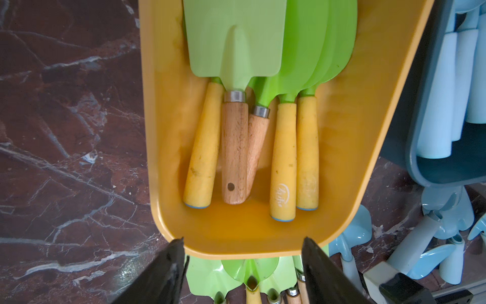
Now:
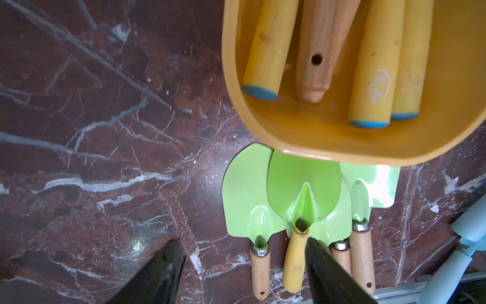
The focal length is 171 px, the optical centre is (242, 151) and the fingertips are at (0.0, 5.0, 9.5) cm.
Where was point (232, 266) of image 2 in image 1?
out of view
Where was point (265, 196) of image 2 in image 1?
[219, 262]
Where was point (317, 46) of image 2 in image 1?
[230, 178]
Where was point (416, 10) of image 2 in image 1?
[306, 137]
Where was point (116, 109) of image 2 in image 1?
[87, 209]
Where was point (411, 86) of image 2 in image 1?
[308, 190]
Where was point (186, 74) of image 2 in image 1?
[144, 180]
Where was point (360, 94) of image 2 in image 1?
[272, 197]
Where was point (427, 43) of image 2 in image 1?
[316, 160]
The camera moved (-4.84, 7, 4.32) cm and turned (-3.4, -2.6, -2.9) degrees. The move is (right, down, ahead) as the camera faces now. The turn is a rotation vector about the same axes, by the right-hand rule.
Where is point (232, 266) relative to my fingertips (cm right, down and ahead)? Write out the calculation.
Same point in image 1: out of view, so can't triangulate
Depth ≈ 22.4 cm
Right of the camera ≈ -1.3 cm
Down from the camera ≈ 14.2 cm
Offset = (right, down, depth) - fingertips = (-1.3, 14.2, 22.4) - (0.0, 5.0, 9.5) = (-1.3, 9.2, 12.9) cm
Would the fingertips close on that exact spot? no
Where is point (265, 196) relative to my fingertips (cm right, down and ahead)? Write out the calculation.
Same point in image 1: (219, 262)
Lens distortion: small, but non-square pixels can throw off triangulation
Depth ≈ 17.6 cm
Right of the camera ≈ 2.4 cm
Down from the camera ≈ 4.4 cm
Offset = (right, down, depth) - fingertips = (2.4, 4.4, 17.6) - (0.0, 5.0, 9.5) = (2.4, -0.6, 8.1) cm
Would the fingertips close on that exact spot? no
